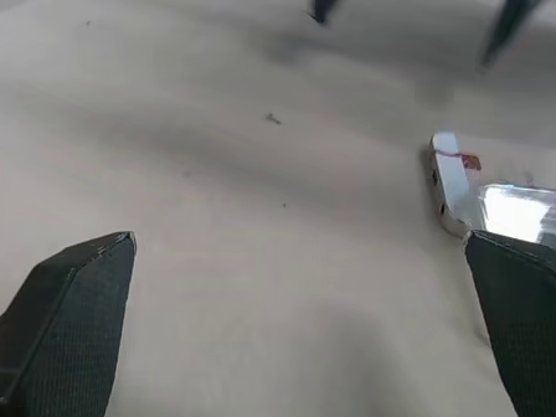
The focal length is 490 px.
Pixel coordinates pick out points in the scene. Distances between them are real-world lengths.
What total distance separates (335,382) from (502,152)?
13.7 cm

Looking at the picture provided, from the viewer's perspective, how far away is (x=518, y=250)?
84 millimetres

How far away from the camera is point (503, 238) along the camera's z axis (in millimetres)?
94

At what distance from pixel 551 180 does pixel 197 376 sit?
0.160 m

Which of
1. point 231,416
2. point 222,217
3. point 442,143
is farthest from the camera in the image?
point 442,143

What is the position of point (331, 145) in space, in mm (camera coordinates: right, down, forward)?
(21, -25, 198)

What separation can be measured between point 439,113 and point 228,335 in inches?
6.04

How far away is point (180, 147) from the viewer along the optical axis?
183 mm

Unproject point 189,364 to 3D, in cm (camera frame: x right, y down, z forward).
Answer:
(-2.2, 3.8, 11.8)

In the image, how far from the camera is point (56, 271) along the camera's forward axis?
72 millimetres

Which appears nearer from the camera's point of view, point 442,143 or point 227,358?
point 227,358

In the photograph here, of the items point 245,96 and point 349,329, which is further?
point 245,96

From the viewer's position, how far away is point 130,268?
100mm

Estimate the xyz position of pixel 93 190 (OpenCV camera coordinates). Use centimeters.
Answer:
(-6.1, -0.6, 15.8)

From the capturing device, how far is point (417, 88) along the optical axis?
0.241 metres

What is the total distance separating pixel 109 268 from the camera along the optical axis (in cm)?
8.6

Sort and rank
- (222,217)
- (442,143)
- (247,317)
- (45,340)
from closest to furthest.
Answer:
(45,340)
(247,317)
(222,217)
(442,143)

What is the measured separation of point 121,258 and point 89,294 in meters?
0.019

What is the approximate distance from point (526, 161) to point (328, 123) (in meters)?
0.083

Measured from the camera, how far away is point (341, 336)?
0.130 meters

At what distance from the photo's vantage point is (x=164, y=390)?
0.112m

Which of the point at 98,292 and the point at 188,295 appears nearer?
the point at 98,292

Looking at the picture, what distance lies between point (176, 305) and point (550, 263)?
9.0 cm
